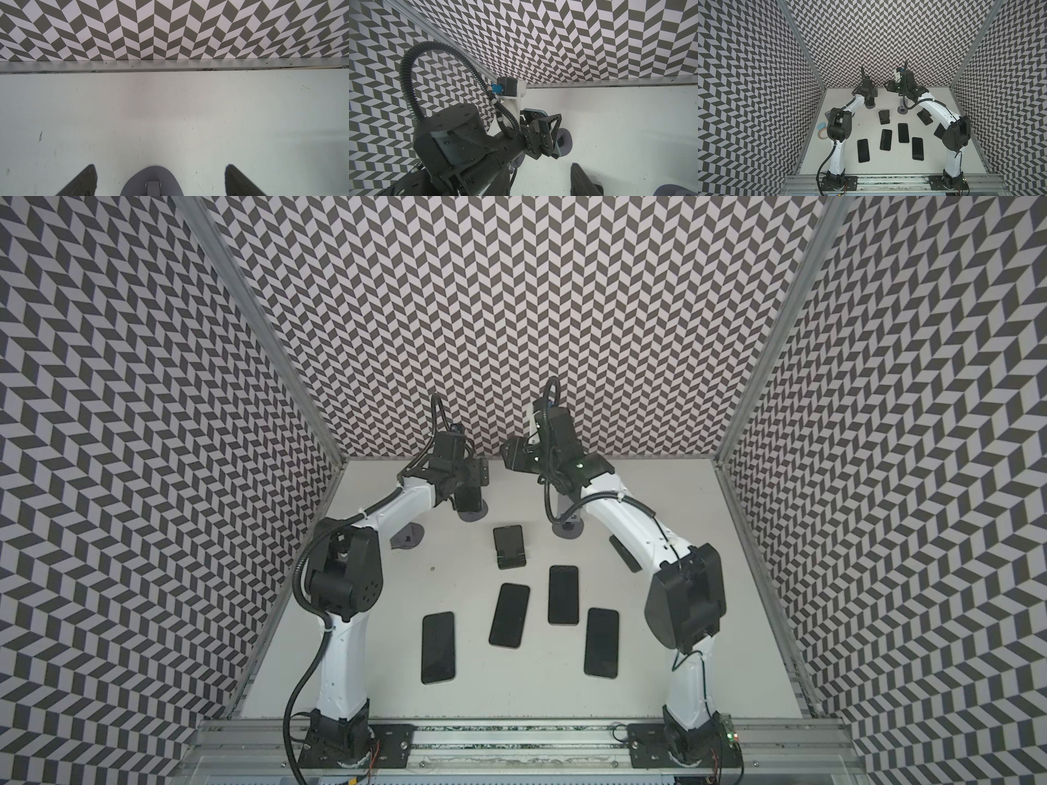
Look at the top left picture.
**What is the Euclidean distance from the gripper fingertips to the back wall rail at (137,66)? (in inches)**
Roughly 8.5 inches.

